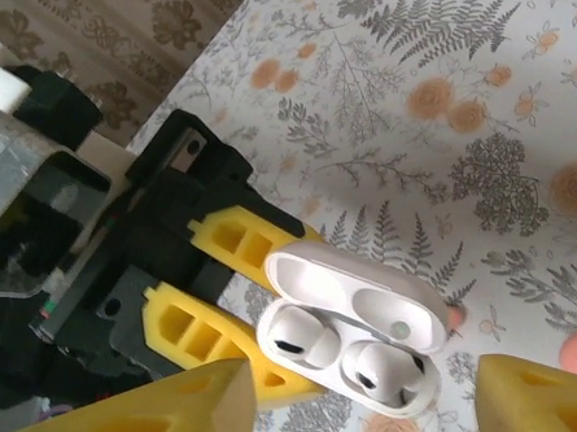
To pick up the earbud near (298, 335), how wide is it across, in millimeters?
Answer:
14 millimetres
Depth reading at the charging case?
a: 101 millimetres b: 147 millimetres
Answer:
b
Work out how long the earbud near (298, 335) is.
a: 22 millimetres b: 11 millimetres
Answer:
a
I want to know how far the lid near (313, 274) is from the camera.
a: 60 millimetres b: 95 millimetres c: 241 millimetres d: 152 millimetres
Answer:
d
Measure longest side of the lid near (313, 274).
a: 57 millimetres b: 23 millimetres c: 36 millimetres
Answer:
a
